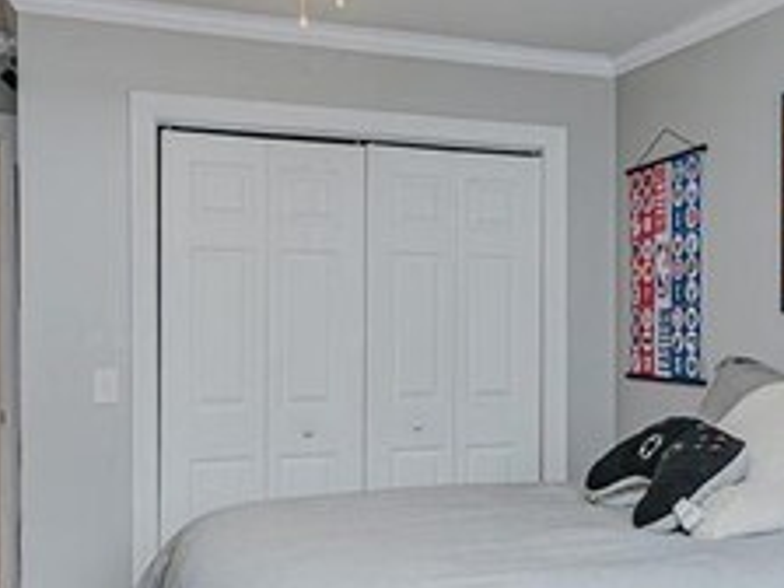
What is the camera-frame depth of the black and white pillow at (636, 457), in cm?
328.5
